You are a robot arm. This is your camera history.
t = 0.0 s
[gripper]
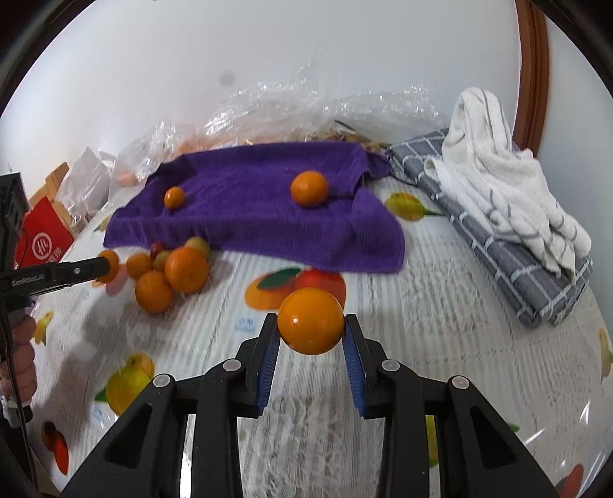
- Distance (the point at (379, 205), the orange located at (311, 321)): 146 millimetres
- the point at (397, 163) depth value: 325 millimetres
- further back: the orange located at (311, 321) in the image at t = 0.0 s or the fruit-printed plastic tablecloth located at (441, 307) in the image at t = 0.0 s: The fruit-printed plastic tablecloth
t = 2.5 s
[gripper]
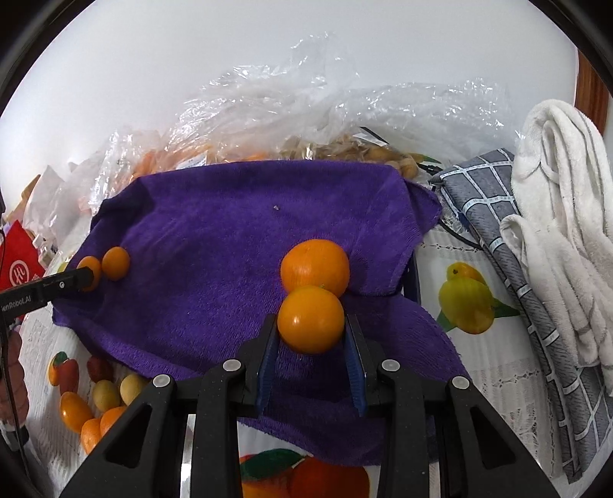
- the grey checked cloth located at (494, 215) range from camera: 154 millimetres
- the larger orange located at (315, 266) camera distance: 128 millimetres
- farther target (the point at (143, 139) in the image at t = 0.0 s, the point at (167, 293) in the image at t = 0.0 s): The point at (143, 139) in the image at t = 0.0 s
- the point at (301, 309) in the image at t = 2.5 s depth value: 101 millimetres
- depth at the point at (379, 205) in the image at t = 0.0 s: 204 millimetres
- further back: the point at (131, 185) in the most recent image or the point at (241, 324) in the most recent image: The point at (131, 185) in the most recent image
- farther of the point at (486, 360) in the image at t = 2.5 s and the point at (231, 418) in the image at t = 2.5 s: The point at (486, 360) in the image at t = 2.5 s
